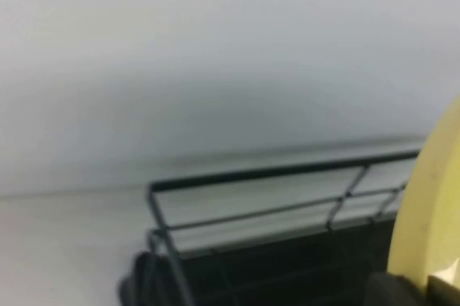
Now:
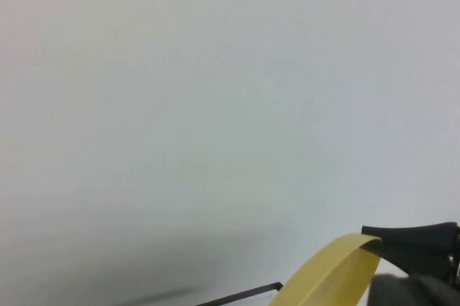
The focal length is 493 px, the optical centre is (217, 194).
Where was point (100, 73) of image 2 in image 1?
out of view
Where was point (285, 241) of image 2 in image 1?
out of view
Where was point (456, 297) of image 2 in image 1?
on the gripper
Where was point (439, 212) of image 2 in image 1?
out of view
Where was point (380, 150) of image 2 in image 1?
out of view
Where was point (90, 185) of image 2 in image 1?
out of view
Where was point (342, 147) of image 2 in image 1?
out of view
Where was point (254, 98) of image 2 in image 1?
out of view
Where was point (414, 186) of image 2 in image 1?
out of view
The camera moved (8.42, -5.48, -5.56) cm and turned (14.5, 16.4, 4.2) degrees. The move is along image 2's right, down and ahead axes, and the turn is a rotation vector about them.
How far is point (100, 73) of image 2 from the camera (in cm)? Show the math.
Same point in image 1: out of view, so can't triangulate
Depth ≈ 38.9 cm
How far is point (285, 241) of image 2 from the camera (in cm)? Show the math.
Same point in image 1: out of view, so can't triangulate
Depth ≈ 65.1 cm
